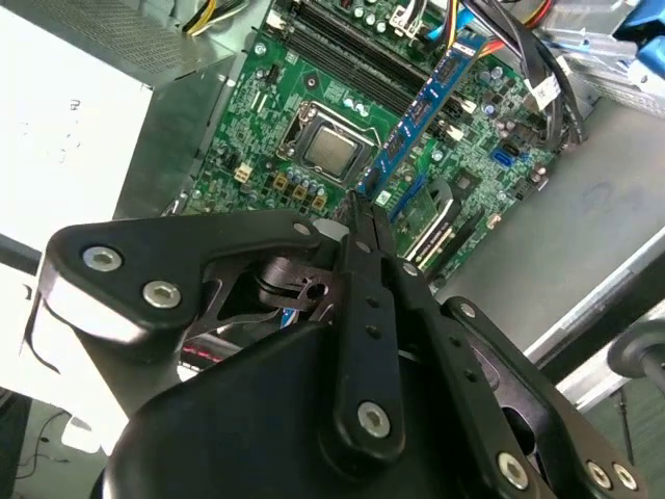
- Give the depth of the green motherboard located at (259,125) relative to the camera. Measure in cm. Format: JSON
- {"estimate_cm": 32.6}
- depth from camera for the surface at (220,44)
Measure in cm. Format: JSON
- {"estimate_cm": 30.6}
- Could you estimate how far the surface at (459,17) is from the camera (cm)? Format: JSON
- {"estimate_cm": 24.9}
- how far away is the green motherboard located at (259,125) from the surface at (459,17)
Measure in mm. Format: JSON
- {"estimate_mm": 162}
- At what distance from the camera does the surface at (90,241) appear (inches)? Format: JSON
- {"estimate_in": 2.9}
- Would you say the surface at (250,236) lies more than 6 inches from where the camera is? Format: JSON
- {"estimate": false}
